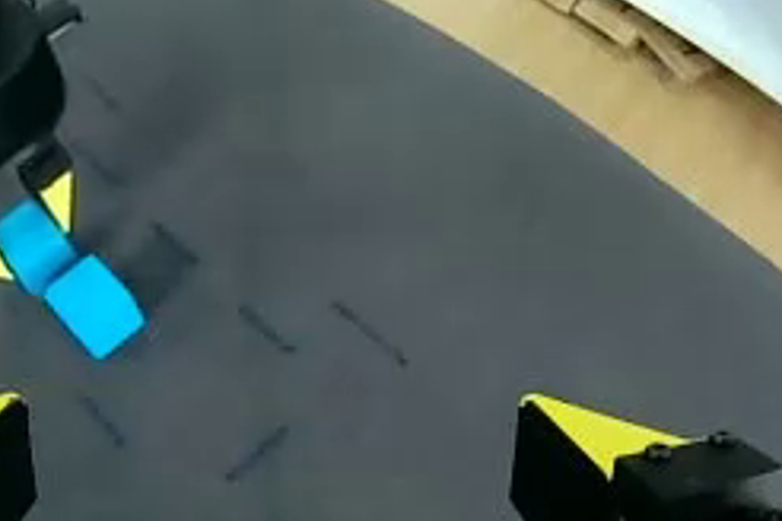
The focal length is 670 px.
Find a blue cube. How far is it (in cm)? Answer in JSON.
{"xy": [96, 306], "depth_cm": 28.0}
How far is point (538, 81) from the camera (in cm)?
136.1
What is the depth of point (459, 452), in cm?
26.1
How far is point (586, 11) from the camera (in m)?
1.443
